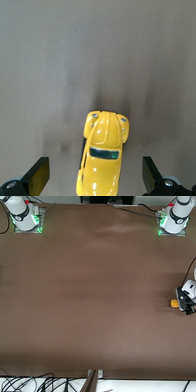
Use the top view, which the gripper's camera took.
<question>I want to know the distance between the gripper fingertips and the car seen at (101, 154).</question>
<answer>That's about 18 mm.</answer>
